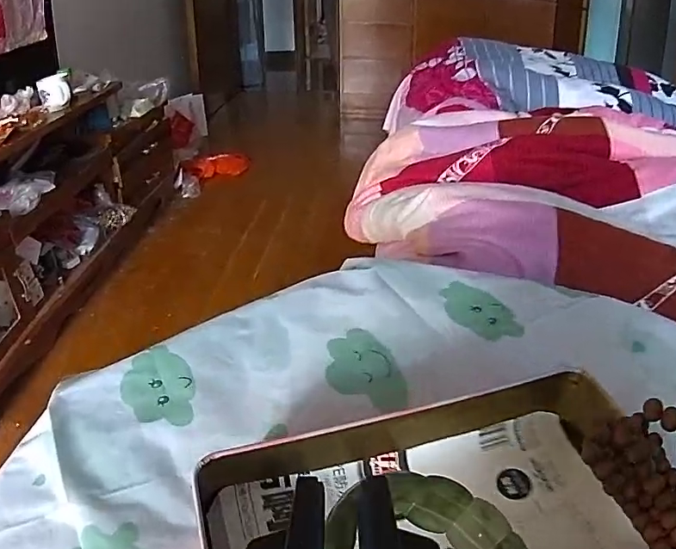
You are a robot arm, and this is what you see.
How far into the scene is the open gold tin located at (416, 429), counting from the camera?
Approximately 23.5 cm.
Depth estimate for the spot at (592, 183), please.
Looks like 70.4 cm.
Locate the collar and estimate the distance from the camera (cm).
I can't see the collar here.
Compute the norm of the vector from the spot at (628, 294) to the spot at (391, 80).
About 262.3 cm, straight-line.
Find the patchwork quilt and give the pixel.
(674, 211)
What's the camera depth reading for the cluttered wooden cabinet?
The cluttered wooden cabinet sits about 103.9 cm away.
